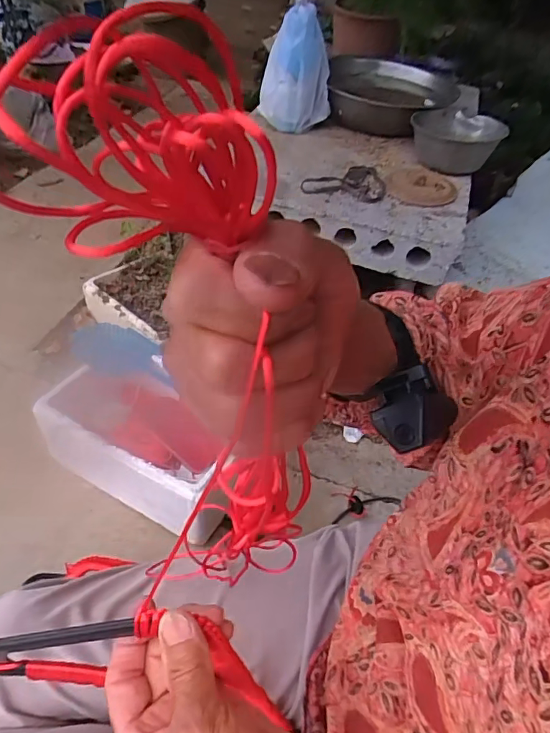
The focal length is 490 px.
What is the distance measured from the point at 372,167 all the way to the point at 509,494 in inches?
31.63

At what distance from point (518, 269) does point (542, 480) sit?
2.714 ft

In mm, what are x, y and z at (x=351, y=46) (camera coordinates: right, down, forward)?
(191, -797, 1217)

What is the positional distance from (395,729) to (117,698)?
0.172m

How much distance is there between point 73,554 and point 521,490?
0.743m

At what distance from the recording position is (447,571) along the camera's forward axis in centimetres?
28.6

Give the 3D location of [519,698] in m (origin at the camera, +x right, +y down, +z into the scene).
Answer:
(0.107, 0.145, 0.214)

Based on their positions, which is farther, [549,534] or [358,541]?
[358,541]

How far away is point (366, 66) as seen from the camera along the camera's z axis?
3.800 feet

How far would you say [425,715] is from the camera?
28.7cm

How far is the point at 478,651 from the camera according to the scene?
0.248m

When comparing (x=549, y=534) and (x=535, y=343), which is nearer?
(x=549, y=534)

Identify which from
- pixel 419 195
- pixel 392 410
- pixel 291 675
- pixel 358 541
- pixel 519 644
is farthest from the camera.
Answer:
pixel 419 195

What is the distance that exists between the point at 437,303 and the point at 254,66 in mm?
1768

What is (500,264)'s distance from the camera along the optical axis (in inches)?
37.89

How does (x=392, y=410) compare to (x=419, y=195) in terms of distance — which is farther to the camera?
(x=419, y=195)

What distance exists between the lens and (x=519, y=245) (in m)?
0.995

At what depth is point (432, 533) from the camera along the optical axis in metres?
0.324

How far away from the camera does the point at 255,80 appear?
1813 millimetres

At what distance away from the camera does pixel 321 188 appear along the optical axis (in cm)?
85.9

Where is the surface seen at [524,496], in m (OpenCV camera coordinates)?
(0.130, 0.068, 0.254)

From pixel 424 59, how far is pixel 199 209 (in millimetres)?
2832

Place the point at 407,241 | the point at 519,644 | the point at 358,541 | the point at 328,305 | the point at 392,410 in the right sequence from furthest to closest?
the point at 407,241 → the point at 358,541 → the point at 392,410 → the point at 519,644 → the point at 328,305
